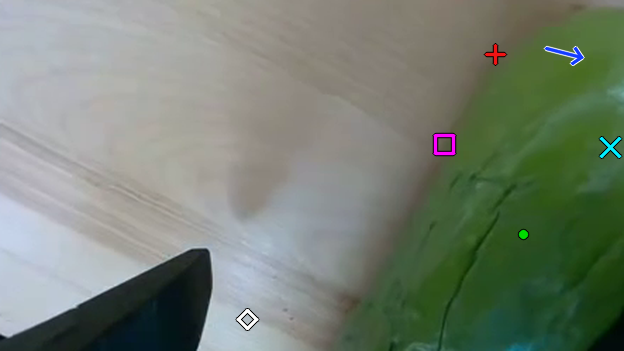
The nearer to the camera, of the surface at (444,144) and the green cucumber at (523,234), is the green cucumber at (523,234).
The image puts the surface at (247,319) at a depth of 4.8 in.
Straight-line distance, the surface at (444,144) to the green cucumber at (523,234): 1.0 in.
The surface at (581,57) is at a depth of 2.4 in.
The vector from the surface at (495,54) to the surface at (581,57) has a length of 0.7 in.
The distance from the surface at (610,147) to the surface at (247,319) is 3.7 in.
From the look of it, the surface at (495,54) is 3.0 in from the camera.
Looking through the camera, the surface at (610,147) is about 2.3 in away.
